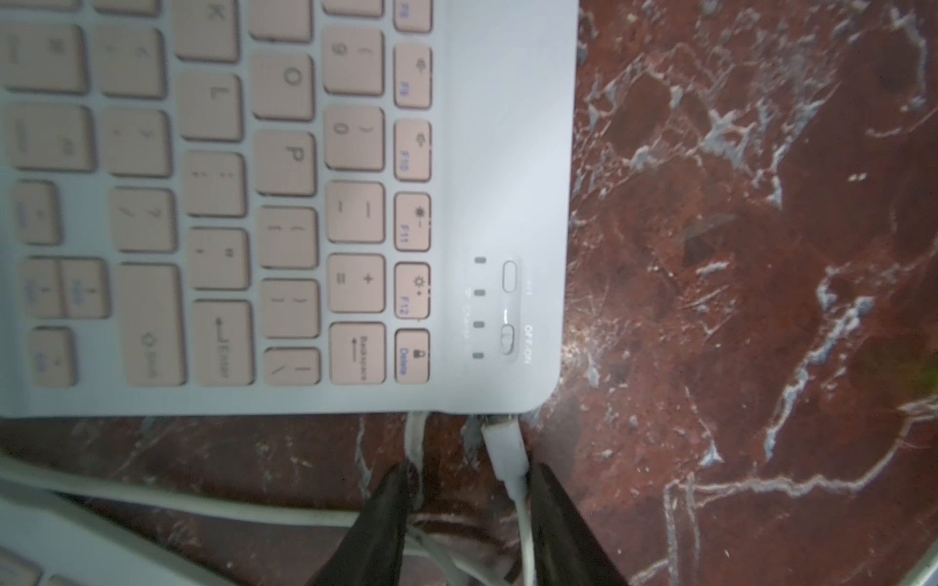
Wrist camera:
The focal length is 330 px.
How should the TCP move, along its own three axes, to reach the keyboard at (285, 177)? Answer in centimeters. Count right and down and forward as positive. [-4.6, -7.5, 2.3]
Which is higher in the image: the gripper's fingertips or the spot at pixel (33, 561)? the gripper's fingertips
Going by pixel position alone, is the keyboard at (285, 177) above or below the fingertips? above
